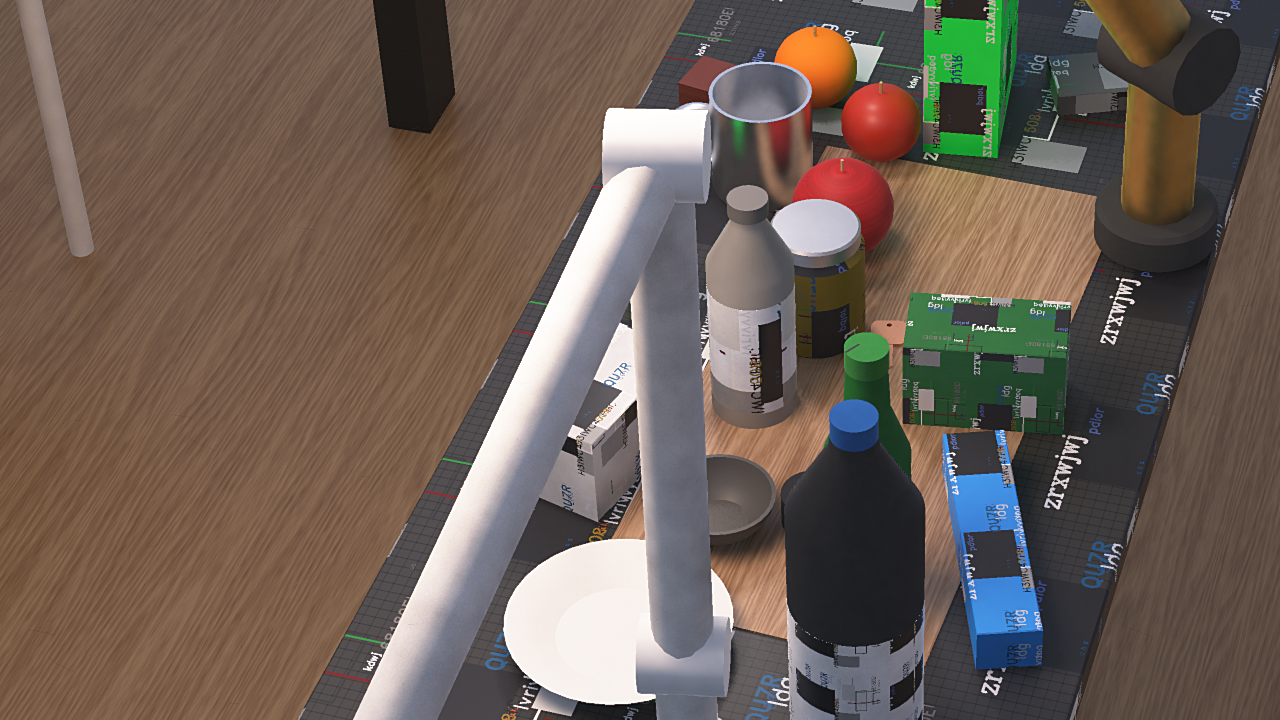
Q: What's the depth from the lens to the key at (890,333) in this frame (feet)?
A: Maybe 8.0 feet.
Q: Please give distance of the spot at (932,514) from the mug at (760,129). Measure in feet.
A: Approximately 1.3 feet.
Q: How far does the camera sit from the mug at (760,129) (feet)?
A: The camera is 8.2 feet from the mug at (760,129).
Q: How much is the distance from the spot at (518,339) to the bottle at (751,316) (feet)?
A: I get 0.8 feet.
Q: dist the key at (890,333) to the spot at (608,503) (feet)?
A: Approximately 0.9 feet.
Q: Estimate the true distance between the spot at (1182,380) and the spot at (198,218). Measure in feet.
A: ~3.9 feet
